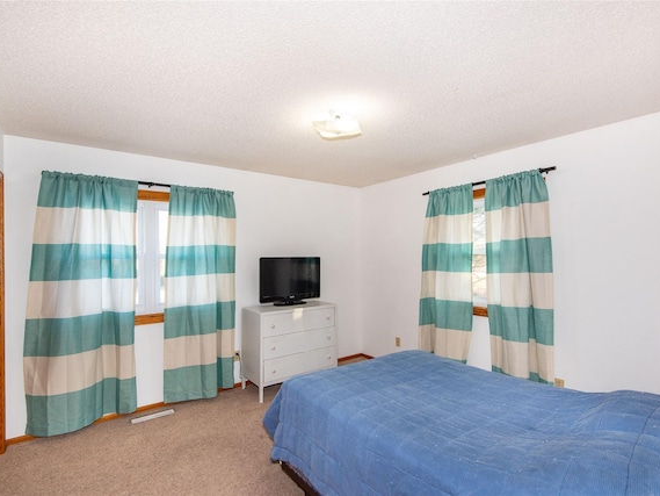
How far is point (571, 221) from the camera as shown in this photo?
288 cm

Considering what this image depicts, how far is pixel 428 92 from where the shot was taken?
2.12 metres

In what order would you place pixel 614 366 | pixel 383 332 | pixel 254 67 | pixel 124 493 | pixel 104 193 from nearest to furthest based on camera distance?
pixel 254 67
pixel 124 493
pixel 614 366
pixel 104 193
pixel 383 332

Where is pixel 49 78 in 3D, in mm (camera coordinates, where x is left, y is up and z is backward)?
(1555, 940, -1980)

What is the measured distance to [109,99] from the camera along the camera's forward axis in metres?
2.23

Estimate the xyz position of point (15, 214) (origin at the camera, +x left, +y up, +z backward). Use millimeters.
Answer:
(2530, 271, -2883)

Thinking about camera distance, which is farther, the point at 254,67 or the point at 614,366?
the point at 614,366

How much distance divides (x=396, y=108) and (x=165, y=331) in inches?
114

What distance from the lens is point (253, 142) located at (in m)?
3.05

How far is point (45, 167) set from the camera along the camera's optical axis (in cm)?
299

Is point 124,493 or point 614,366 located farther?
point 614,366

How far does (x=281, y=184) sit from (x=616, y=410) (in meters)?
3.67

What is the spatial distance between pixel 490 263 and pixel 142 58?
3.12 metres

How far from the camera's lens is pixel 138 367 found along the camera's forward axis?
3.39 meters

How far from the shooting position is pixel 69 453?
8.80ft

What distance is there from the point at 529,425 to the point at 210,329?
292 cm

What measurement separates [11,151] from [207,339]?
2.26 meters

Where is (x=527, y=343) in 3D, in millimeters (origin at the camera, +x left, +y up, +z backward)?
(-1723, -830, -3005)

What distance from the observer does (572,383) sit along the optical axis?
286cm

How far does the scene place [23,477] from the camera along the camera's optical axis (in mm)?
2392

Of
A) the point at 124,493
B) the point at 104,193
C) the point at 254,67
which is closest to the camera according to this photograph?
the point at 254,67

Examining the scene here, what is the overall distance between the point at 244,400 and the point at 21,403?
5.87 feet

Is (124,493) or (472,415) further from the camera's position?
(124,493)
